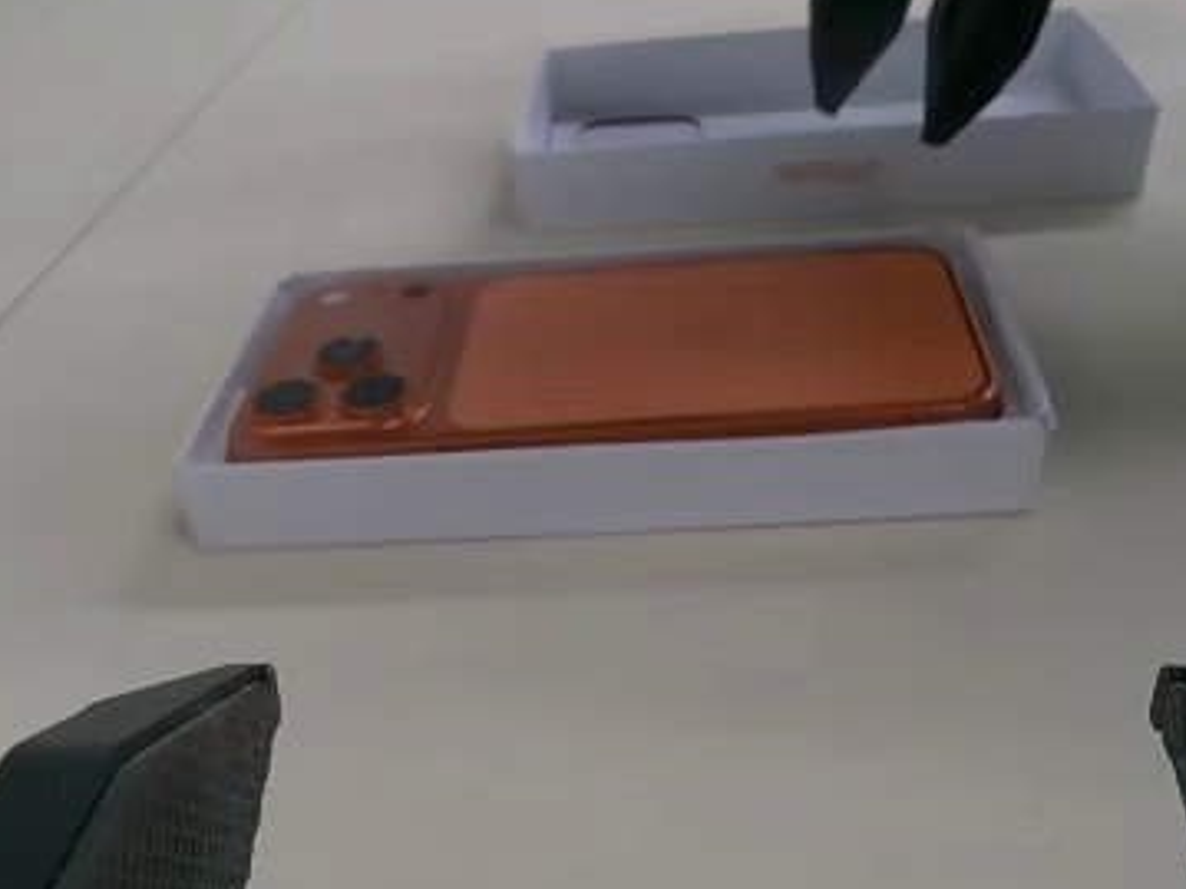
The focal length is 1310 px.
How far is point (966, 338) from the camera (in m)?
0.269
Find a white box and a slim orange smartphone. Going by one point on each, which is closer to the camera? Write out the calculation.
White box: pixel (949, 470), depth ≈ 24.8 cm
Slim orange smartphone: pixel (797, 342), depth ≈ 27.5 cm
Depths: 24.8 < 27.5
Answer: white box
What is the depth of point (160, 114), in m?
0.508
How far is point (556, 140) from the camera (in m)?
0.432
